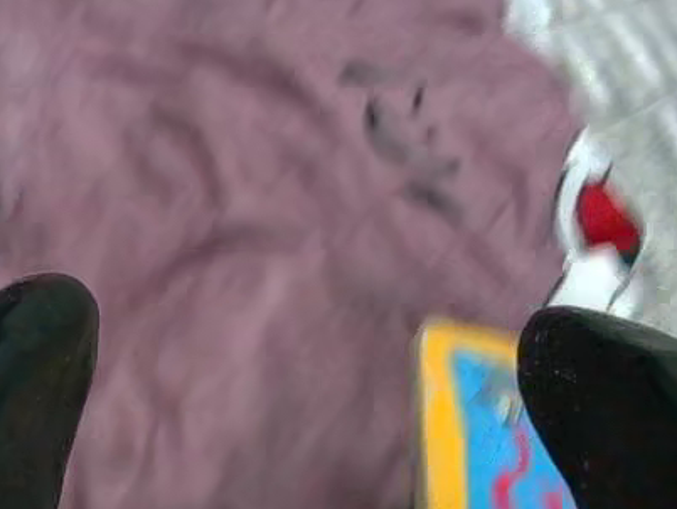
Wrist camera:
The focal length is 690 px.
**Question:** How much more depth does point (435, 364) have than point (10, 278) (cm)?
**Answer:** approximately 2.9 centimeters

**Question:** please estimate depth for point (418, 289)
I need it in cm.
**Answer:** approximately 22.9 centimeters

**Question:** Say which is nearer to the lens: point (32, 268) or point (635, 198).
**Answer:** point (32, 268)

